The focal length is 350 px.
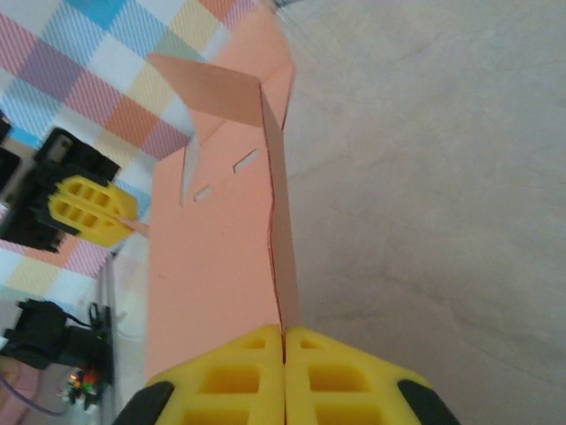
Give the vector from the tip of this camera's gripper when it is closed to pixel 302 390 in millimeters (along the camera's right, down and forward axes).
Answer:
(3, -4, -32)

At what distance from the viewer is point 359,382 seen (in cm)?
6.9

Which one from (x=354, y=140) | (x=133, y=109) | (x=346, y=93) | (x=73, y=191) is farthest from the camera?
(x=133, y=109)

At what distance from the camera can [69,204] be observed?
0.273 m

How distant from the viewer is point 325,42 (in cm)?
52.5

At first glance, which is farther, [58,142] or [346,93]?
[346,93]

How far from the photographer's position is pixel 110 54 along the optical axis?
728 mm

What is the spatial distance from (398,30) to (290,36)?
292 mm

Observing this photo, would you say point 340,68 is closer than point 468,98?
No

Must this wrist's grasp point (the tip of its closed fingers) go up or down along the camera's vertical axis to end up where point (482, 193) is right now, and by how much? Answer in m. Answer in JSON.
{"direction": "up", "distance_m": 0.049}

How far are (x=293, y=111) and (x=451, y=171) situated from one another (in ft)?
0.932

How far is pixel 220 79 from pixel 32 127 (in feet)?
2.522

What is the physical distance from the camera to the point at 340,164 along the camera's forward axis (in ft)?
1.193

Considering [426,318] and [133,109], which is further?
[133,109]

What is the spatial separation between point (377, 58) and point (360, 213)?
207 mm

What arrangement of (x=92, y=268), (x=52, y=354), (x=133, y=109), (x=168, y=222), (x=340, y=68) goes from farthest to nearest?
(x=92, y=268), (x=133, y=109), (x=52, y=354), (x=340, y=68), (x=168, y=222)

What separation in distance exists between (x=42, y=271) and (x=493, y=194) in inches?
37.02

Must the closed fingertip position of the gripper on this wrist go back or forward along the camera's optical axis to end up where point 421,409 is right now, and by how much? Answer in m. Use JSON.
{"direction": "back", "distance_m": 0.038}

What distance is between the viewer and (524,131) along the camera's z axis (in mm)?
234

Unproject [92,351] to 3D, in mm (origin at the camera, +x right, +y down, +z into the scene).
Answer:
(-316, 234, 583)

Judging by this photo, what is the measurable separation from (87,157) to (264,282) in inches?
10.06

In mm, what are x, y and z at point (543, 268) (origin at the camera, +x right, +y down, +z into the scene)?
(147, 31, 191)

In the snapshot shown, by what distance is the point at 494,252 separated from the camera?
213mm

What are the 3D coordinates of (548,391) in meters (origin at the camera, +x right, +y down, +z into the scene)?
(0.131, 0.086, 0.167)

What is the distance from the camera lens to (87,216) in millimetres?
275

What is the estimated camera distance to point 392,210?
0.942 feet

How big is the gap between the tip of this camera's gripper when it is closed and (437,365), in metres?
0.159
